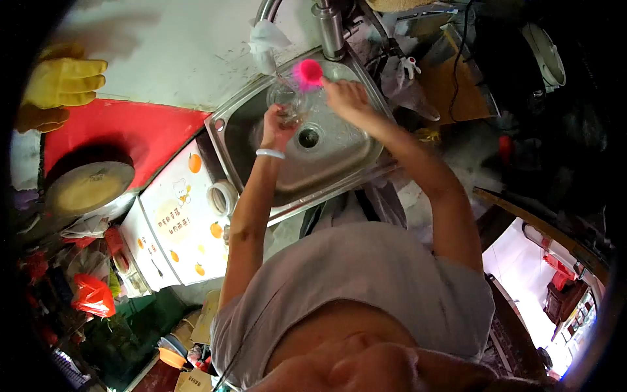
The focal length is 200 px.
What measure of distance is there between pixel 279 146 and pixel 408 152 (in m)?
0.257

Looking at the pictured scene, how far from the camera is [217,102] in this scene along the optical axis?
473mm

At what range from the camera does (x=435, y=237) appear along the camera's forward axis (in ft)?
0.781

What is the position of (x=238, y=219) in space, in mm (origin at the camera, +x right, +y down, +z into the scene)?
(-141, 45, 367)

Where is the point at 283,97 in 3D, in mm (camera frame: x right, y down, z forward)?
(-72, -248, 458)

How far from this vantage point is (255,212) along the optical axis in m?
0.374

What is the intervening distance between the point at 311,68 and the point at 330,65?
0.632 ft

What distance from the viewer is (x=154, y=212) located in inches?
27.41

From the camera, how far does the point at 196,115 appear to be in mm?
480

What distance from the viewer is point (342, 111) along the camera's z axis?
332 millimetres

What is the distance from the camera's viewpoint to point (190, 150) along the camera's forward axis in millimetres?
594

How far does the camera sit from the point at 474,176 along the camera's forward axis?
109.0cm

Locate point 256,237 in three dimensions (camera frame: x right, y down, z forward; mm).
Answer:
(-107, 79, 370)

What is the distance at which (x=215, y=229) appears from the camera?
0.631 meters
